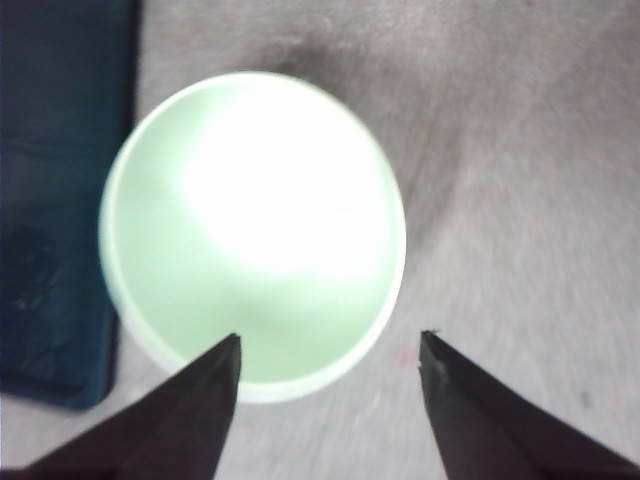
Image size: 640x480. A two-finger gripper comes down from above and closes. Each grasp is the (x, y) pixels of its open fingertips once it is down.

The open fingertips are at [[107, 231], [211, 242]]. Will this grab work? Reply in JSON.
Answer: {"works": true}

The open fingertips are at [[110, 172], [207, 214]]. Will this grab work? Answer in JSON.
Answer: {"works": true}

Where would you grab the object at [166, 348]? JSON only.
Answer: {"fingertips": [[293, 306], [322, 390]]}

